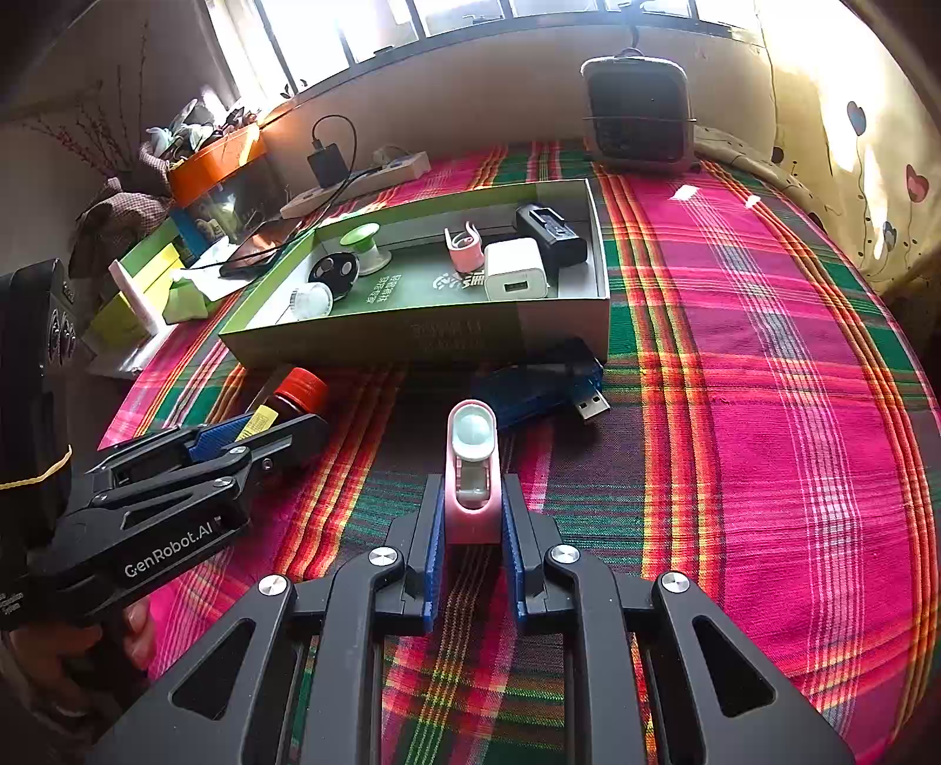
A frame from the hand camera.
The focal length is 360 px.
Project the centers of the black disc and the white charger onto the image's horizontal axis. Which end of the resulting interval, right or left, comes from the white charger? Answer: Right.
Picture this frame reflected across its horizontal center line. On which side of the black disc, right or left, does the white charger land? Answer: Right.
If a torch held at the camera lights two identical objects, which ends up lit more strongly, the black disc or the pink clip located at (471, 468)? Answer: The pink clip.
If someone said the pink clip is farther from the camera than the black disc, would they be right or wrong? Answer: Wrong.
